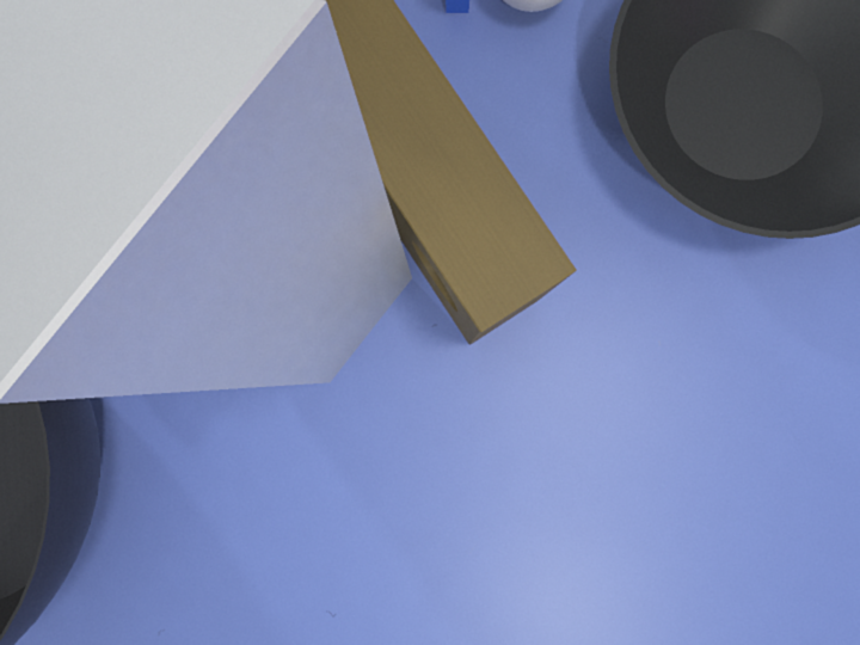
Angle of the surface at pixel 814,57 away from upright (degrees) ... 48
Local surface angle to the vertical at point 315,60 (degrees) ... 0
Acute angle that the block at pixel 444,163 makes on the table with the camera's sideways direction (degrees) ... 57
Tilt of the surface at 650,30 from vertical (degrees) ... 44
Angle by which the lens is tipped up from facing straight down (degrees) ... 5
